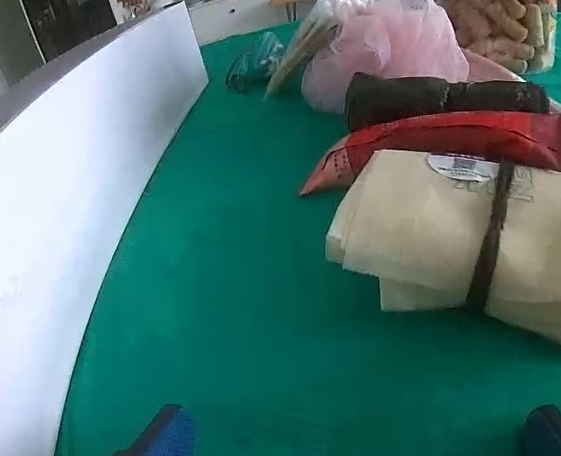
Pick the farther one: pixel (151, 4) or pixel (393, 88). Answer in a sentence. Measured from the camera, the farther of pixel (151, 4) and pixel (393, 88) is pixel (151, 4).
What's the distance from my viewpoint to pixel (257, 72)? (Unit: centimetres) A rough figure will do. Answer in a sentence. The distance from the camera to pixel (257, 72) is 34 cm.
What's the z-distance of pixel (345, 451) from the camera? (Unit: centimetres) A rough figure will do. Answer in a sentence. Looking through the camera, pixel (345, 451) is about 10 cm away.
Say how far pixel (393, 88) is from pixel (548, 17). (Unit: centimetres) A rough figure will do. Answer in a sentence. The 3D distance between pixel (393, 88) and pixel (548, 17) comes to 20 cm.
